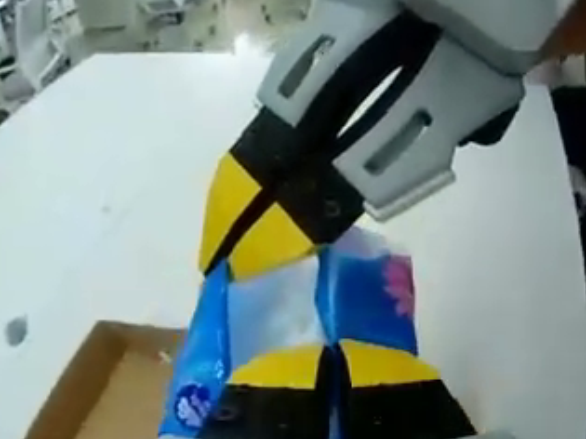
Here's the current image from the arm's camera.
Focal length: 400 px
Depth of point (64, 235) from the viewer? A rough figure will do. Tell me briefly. Looks like 489 mm.
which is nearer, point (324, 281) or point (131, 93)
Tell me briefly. Should be point (324, 281).
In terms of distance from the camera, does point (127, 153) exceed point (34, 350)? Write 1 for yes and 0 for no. 1
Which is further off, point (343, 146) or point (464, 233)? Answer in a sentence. That's point (464, 233).
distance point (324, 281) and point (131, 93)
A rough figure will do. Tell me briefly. About 772 mm.
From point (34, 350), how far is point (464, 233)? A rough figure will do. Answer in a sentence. It comes to 513 mm.
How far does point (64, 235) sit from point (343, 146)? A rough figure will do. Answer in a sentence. It's about 501 mm.
